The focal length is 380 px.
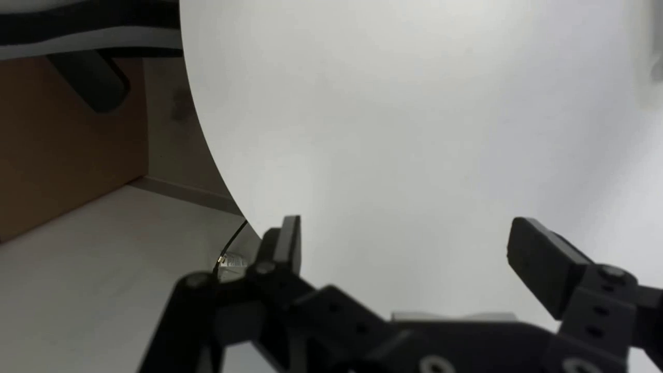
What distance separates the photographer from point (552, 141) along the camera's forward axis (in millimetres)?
441

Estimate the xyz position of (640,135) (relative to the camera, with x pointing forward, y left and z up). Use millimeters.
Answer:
(414, -338, 55)

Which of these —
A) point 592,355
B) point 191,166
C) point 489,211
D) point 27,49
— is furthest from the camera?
point 191,166

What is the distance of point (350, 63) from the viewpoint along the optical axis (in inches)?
18.44

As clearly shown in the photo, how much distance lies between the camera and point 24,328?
0.80 meters

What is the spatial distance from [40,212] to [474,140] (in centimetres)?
122.8

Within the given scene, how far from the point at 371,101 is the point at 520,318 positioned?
37.1cm

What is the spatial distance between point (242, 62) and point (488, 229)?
394mm

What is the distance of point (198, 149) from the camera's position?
4.709 feet

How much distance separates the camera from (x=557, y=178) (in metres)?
0.46

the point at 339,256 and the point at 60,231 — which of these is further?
the point at 60,231

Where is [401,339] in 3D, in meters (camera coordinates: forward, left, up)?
(0.080, -0.015, -0.032)

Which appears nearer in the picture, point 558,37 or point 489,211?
point 558,37

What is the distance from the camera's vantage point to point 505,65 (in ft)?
1.39

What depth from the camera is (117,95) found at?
2.264ft

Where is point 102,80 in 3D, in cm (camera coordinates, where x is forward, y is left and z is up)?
(66.5, 39.9, 18.7)

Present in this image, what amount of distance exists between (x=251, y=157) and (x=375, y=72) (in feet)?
0.69

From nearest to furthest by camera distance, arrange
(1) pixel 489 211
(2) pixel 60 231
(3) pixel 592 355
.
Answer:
(3) pixel 592 355
(1) pixel 489 211
(2) pixel 60 231

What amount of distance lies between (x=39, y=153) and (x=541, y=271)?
1287mm

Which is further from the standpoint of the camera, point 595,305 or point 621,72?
point 621,72

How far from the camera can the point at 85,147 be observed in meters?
1.20

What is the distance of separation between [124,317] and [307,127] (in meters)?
0.68

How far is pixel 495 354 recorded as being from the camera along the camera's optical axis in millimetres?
86
